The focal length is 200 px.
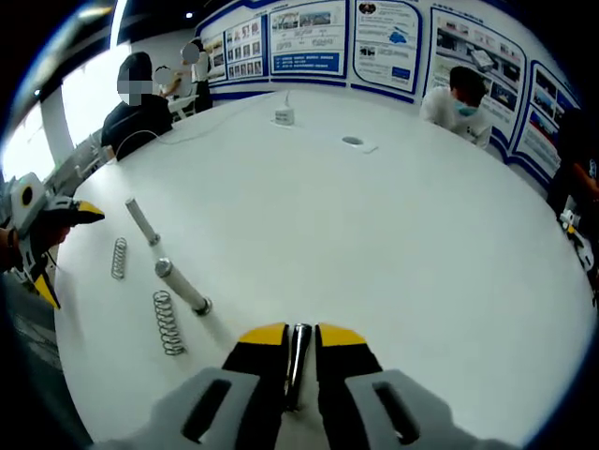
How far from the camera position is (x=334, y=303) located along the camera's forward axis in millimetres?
136

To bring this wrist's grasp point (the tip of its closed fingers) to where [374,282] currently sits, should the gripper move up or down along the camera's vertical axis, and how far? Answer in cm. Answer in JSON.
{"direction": "up", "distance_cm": 2.1}

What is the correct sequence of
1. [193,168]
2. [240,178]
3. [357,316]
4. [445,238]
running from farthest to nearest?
[193,168] → [240,178] → [445,238] → [357,316]

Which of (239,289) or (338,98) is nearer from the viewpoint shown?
(239,289)

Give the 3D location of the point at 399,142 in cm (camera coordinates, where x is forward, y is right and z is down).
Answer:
(36.6, 21.3, -19.7)

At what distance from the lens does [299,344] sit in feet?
0.356

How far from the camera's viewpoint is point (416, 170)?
0.280m

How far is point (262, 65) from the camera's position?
2072mm

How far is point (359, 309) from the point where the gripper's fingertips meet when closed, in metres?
0.038

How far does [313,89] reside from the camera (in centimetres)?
196.2

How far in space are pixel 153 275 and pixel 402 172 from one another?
347 mm

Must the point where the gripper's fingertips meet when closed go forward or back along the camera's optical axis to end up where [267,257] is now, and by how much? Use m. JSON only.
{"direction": "forward", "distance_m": 0.038}

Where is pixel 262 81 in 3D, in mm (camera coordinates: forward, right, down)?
(2289, -604, -2256)

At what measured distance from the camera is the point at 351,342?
7.8cm

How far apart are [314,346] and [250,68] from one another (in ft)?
11.394

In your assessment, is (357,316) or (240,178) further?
(240,178)

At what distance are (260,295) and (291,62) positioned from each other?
277.1cm

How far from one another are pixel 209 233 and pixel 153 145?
1.589ft

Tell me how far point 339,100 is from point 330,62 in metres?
1.608

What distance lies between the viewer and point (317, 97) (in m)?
0.726

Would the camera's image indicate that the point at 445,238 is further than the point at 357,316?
Yes

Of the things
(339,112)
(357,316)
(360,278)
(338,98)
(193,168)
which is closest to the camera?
(357,316)

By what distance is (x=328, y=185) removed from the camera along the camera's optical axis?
0.236 m

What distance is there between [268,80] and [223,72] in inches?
51.78

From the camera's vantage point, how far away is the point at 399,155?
0.315 m

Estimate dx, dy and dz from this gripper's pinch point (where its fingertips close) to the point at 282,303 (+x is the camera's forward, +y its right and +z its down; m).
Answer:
(0.011, -0.019, -0.010)

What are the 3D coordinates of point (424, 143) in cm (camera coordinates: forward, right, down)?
(38.3, 29.9, -21.5)
